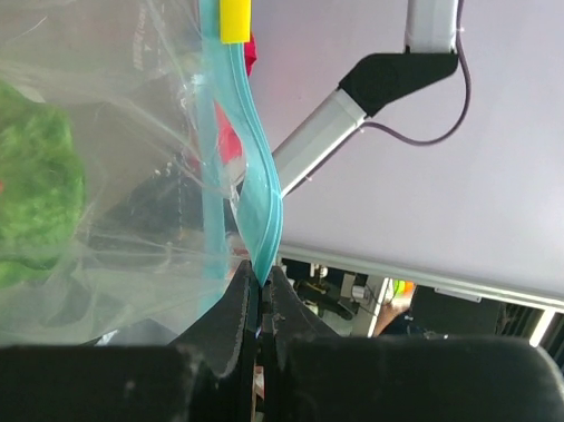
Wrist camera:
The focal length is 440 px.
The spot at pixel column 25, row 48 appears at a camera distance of 23.3 centimetres.
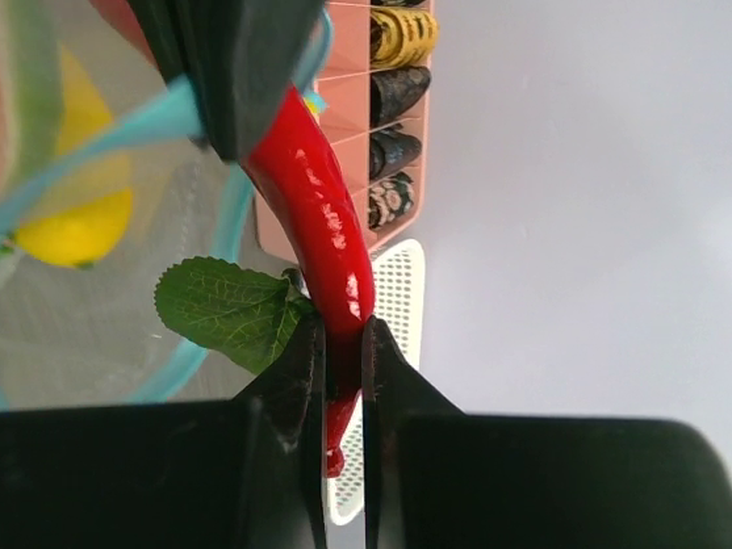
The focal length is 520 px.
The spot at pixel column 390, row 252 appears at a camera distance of 59.4 centimetres.
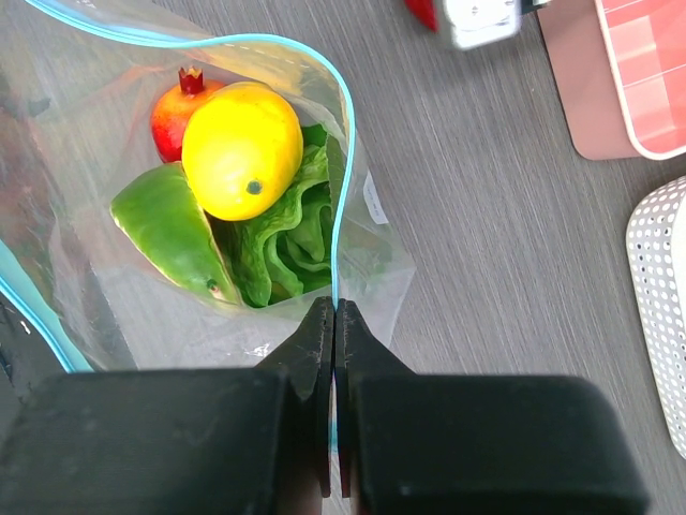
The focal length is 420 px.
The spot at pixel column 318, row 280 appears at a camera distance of 22.6 centimetres.
